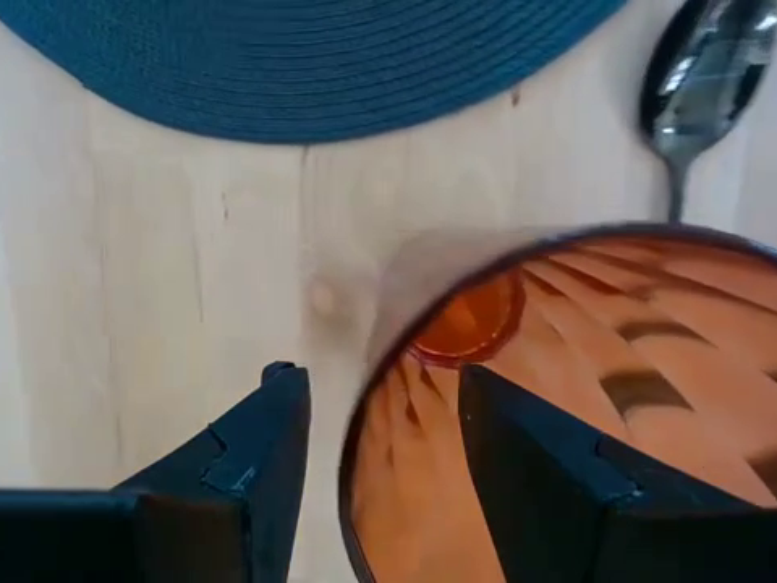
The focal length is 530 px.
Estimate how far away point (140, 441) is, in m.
0.264
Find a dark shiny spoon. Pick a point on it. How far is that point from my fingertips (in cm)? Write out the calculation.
Where the fingertips would meet: pixel (369, 387), depth ≈ 11.0 cm
Dark shiny spoon: pixel (713, 54), depth ≈ 20.9 cm
Forward = object depth − fingertip depth = 20.9 − 11.0 = 9.9 cm
Right of the fingertips ≈ 14.8 cm
Down from the fingertips ≈ -11.7 cm
Distance = √(forward² + right² + down²) = √(9.9² + 14.8² + (-11.7)²) = 21.3 cm
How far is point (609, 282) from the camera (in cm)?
23.2
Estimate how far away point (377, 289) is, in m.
0.244
